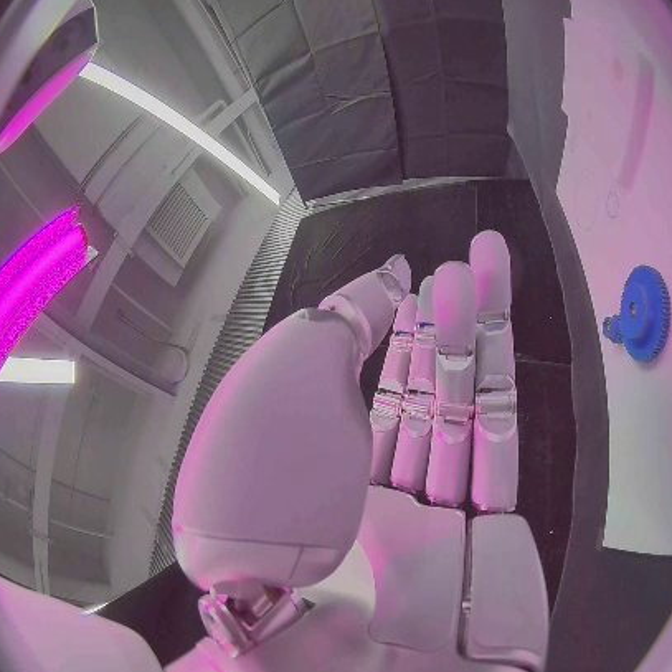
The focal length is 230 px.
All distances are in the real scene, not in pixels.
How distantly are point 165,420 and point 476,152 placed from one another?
211.7cm

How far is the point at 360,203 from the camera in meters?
1.209

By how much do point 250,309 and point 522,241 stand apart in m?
1.377

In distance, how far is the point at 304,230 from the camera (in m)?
1.336

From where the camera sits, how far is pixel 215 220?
1707mm

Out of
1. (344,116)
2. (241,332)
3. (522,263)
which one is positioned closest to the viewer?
(522,263)

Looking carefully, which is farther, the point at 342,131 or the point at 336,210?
the point at 336,210

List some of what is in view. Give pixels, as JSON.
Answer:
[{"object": "board", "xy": [626, 139]}, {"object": "blue gear", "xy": [641, 312]}]

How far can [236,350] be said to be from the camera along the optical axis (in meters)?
1.136

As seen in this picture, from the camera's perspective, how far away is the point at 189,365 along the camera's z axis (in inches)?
49.51

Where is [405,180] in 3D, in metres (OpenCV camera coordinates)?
(0.383, -0.711, 1.128)

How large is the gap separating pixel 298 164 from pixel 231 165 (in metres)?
0.531

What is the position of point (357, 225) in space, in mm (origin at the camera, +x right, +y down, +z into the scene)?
(110, -471, 1135)

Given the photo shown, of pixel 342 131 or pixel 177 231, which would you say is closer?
pixel 342 131

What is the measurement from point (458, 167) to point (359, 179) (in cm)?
55.1

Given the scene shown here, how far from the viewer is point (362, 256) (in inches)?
40.17

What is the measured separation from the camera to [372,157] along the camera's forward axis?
3.462 ft

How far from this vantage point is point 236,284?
1422mm
